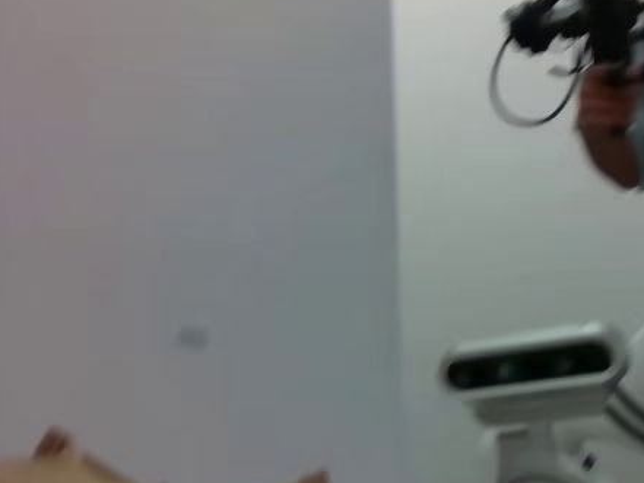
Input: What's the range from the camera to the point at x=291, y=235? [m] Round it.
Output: The point at x=291, y=235 sits about 0.88 meters away.
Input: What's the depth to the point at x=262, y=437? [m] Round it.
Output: Looks like 0.86 meters.
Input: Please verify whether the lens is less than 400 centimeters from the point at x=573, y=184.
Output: Yep
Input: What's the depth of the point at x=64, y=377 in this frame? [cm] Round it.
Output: 88 centimeters, roughly.
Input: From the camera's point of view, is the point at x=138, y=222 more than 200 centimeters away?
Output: Nope
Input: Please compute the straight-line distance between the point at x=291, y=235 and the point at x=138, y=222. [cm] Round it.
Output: Straight line: 15 centimeters.
